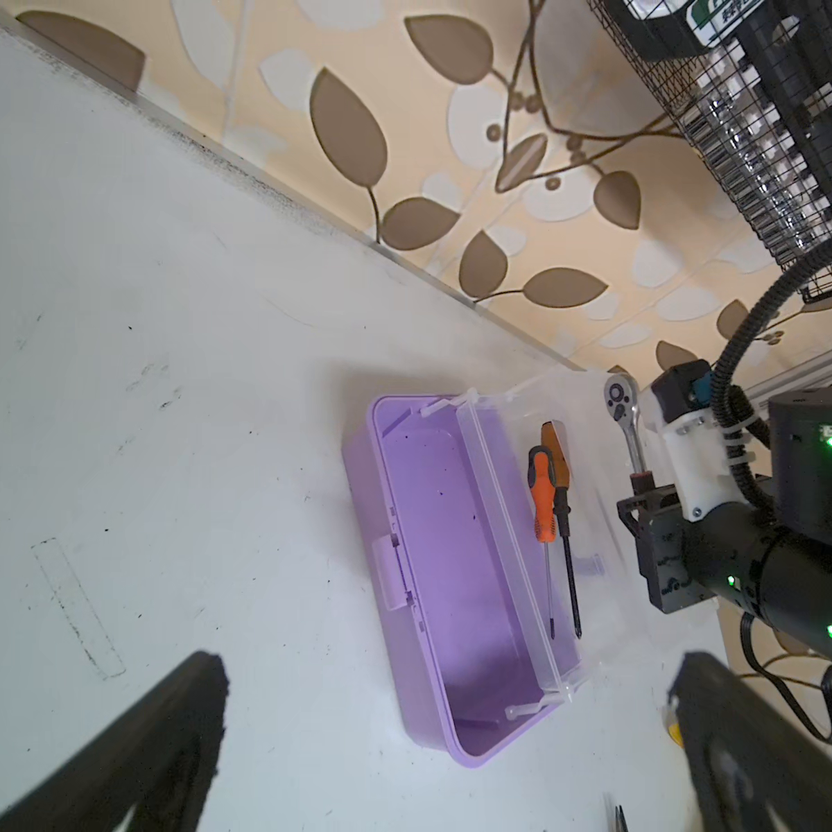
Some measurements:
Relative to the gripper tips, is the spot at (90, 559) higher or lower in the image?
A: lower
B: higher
B: higher
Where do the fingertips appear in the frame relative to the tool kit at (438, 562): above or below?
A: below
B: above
A: below
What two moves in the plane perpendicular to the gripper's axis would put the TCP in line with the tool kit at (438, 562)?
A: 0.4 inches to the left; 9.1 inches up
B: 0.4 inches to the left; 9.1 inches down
B: 0.4 inches to the left; 9.1 inches down
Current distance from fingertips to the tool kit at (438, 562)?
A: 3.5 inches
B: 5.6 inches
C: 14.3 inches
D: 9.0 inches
C: 14.3 inches
